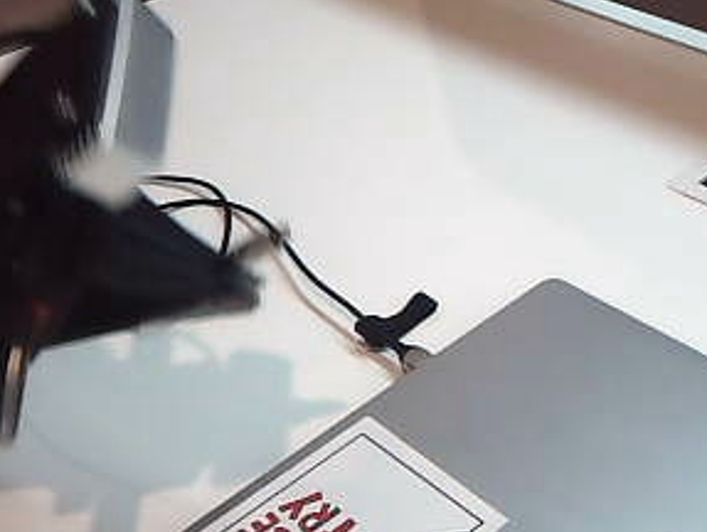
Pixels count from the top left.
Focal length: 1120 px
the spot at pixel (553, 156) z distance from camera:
0.708 m.
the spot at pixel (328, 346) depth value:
0.584 m.
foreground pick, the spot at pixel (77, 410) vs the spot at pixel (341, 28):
The spot at pixel (77, 410).
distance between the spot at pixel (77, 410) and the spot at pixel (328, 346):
0.124 m.
